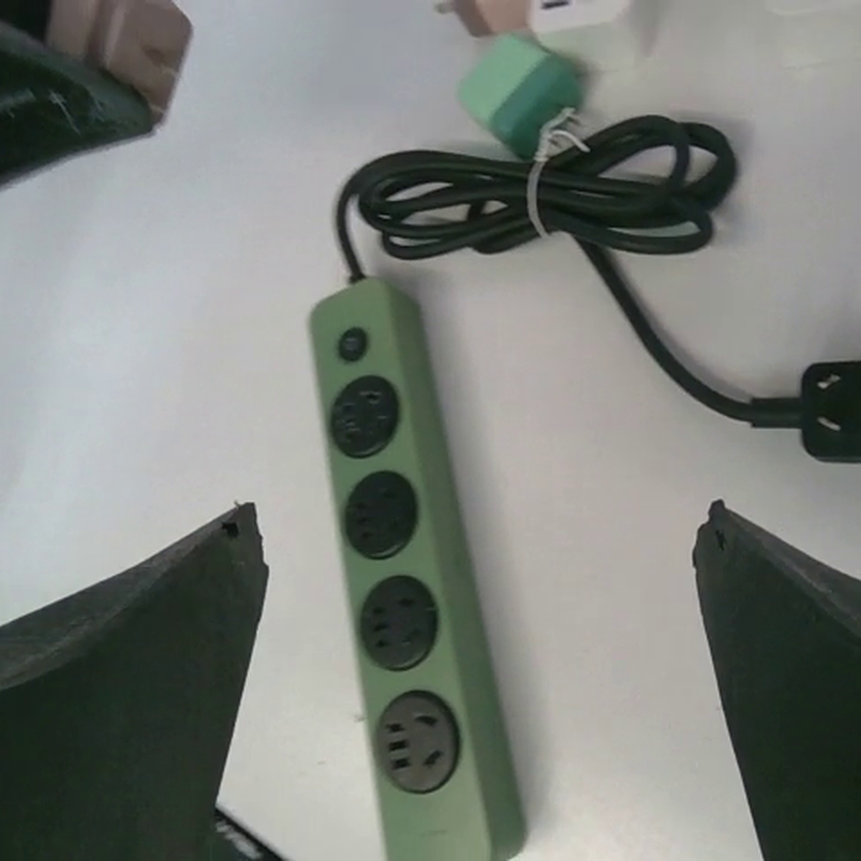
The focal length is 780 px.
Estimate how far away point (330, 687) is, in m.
0.346
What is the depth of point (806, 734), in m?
0.098
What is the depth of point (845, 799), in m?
0.088
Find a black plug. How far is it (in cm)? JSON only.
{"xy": [854, 393], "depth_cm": 25.7}
